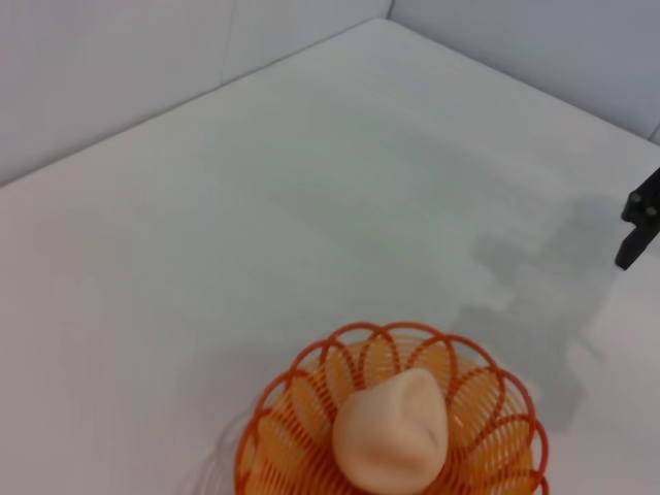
<question>For the basket at pixel <486, 388> and the pastry at pixel <392, 433>, how much farther from the camera is the first? In meters, please. A rough figure will do.</question>
<answer>Approx. 0.06 meters.</answer>
<question>I'm wondering how far the surface at <547, 249> is from the basket at pixel <486, 388>. In meters, please. A rough figure will do.</question>
<answer>Approx. 0.23 meters.</answer>
<question>What's the distance to the surface at <264, 118> from the camera position? In meters, please. A rough figure will do.</question>
<answer>Approx. 0.58 meters.</answer>
<question>distance from camera to the surface at <647, 472>? In meters, please. A rough figure will do.</question>
<answer>Approx. 0.38 meters.</answer>
<question>For the surface at <131, 397> and the surface at <305, 311>, whose distance to the camera is larger?</question>
<answer>The surface at <305, 311>.</answer>
<question>Is it more than 0.2 meters from the camera to the surface at <615, 435>? (Y/N)</question>
<answer>Y.</answer>
<question>am i right that the surface at <547, 249> is further from camera than the surface at <91, 458>
(Y/N)</question>
<answer>Y.</answer>
